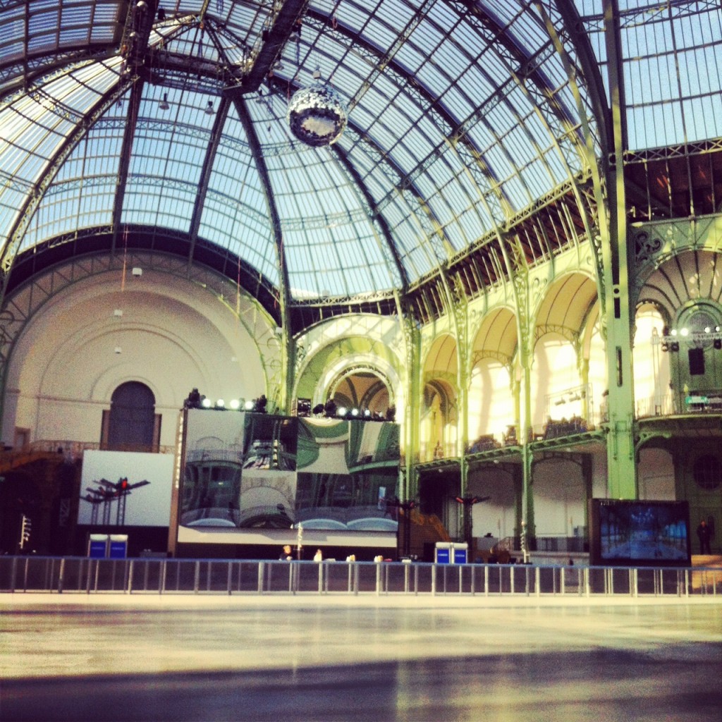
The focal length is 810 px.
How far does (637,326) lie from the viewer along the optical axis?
143 feet

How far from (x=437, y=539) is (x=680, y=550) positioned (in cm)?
2298

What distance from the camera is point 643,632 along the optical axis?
14062 millimetres

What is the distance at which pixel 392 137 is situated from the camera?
49.3 metres

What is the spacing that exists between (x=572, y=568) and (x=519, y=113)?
2440 cm

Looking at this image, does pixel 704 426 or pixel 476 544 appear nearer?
pixel 704 426

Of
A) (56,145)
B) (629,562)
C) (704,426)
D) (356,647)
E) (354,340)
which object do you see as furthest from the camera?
(354,340)

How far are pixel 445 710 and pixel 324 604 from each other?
14686 mm

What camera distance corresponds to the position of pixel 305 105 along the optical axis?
25031 mm

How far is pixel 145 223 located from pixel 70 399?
14609 millimetres

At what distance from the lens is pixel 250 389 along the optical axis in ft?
213

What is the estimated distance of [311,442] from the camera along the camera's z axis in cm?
4450

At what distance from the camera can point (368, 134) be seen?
166 ft

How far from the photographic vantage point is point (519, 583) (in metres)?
24.6

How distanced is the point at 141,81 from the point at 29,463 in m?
25.2

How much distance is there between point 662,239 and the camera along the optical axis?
1452 inches

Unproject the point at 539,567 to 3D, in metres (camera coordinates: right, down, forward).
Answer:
(5.42, 6.25, 24.55)

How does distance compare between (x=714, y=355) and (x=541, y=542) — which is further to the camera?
(x=541, y=542)

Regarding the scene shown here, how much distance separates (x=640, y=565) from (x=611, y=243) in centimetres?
1499

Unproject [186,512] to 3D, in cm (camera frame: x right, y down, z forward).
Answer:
(-902, 785, 4188)

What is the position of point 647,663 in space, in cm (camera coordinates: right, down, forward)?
(347, 366, 980)

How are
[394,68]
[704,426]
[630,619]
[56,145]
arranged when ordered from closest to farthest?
[630,619]
[704,426]
[394,68]
[56,145]

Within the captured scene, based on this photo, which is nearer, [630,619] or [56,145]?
[630,619]
